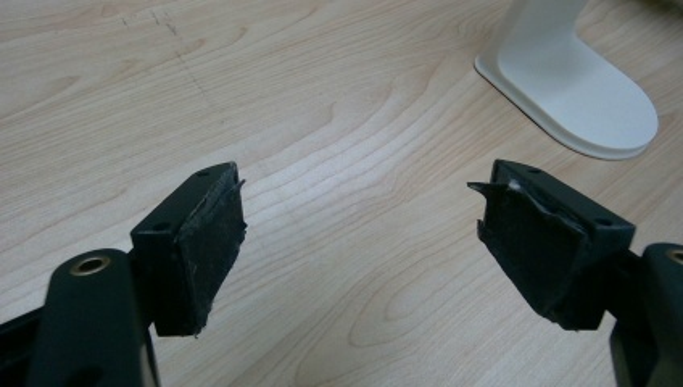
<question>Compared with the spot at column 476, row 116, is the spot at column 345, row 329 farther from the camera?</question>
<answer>Nope.</answer>
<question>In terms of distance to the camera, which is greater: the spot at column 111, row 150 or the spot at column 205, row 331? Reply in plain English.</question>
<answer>I think the spot at column 111, row 150.</answer>
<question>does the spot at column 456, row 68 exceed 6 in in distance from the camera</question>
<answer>Yep.</answer>
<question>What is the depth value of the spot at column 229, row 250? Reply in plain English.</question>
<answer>Close to 3.8 in.</answer>
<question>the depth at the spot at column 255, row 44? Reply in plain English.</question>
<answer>Roughly 10.1 in.</answer>
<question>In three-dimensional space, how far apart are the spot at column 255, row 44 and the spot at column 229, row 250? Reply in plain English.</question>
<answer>It comes to 8.1 in.</answer>
